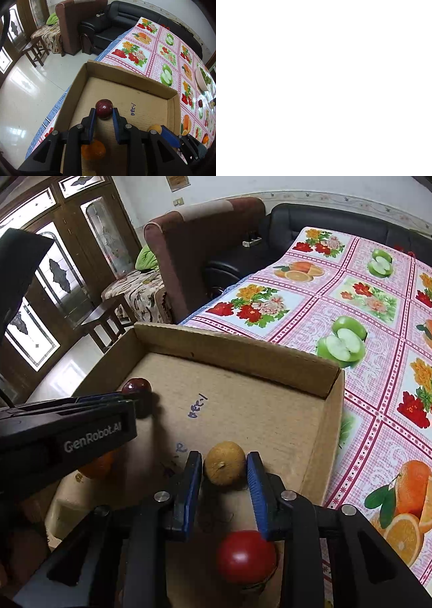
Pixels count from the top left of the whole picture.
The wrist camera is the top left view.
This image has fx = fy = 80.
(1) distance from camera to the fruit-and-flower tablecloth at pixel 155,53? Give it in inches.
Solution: 8.7
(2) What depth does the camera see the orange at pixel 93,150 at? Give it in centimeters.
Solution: 8.2
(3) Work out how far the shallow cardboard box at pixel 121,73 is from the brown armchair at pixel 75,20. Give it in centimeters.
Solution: 115.0
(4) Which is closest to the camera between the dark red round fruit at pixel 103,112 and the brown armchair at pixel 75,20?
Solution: dark red round fruit
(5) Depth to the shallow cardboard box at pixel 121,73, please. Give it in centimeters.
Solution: 13.7
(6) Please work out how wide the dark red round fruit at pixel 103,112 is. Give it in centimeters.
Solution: 2.4
